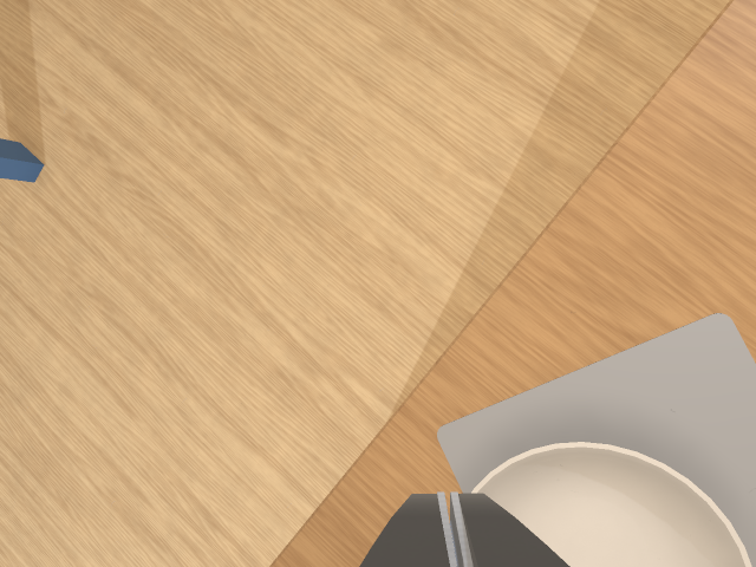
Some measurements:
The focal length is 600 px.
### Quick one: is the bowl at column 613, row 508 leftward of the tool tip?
no

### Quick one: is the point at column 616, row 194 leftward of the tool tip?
no

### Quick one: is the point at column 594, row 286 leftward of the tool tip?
no

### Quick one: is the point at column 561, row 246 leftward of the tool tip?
no

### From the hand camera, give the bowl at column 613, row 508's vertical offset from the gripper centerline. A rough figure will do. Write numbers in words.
down by one hundred fifty millimetres

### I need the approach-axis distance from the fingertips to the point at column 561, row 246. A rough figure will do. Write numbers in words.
two hundred ninety millimetres

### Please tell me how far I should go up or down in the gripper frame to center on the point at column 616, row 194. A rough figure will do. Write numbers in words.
up by fifty-one millimetres

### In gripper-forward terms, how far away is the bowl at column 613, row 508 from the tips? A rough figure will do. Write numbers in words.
two hundred fifty-three millimetres

